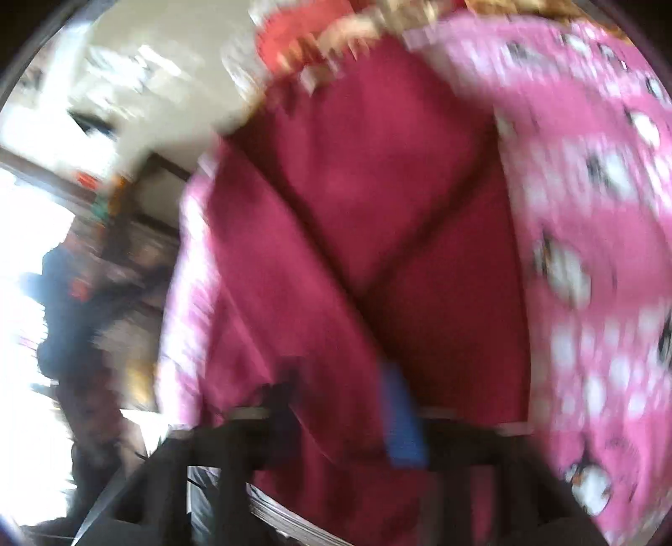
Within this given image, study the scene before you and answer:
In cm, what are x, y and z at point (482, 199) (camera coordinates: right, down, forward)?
(10.2, -6.9, 15.2)

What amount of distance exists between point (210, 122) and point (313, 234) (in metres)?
1.476

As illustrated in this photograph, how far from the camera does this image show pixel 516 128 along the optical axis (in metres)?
0.141

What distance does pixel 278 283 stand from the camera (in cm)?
24.4

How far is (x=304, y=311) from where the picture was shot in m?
0.217

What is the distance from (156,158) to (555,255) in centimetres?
195.5

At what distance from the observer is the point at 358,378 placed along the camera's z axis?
174 mm

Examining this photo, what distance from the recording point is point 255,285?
0.862 ft

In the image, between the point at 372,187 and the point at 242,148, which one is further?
the point at 242,148

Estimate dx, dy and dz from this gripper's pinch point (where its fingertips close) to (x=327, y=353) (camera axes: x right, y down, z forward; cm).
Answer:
(-0.9, 0.6, 6.5)

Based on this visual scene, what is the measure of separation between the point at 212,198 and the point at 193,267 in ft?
0.406

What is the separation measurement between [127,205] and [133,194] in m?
0.089

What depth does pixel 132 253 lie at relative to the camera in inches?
42.57

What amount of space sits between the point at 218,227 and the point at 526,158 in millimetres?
360

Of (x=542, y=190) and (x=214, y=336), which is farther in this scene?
(x=214, y=336)

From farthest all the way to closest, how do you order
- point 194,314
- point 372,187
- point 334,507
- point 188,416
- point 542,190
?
1. point 194,314
2. point 188,416
3. point 372,187
4. point 334,507
5. point 542,190

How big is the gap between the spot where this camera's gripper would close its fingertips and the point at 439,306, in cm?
7.7

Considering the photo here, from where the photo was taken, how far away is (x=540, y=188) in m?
0.132

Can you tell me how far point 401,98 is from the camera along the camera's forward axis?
0.602ft

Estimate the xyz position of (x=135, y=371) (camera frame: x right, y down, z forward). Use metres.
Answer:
(-1.801, 0.653, 1.713)

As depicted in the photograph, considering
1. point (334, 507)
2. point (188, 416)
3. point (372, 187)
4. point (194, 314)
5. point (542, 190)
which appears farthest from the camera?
point (194, 314)

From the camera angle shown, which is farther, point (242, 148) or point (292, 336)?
point (242, 148)

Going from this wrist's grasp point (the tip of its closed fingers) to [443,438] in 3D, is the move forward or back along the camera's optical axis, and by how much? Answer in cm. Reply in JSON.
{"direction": "back", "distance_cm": 5.4}

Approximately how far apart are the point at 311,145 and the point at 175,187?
184.3cm

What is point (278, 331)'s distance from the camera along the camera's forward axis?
0.742 ft

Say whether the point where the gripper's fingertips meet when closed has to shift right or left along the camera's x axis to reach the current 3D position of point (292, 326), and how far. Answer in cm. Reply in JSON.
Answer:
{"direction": "left", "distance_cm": 4.0}

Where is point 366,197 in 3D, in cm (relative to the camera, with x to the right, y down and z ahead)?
(2.5, -8.6, 20.9)
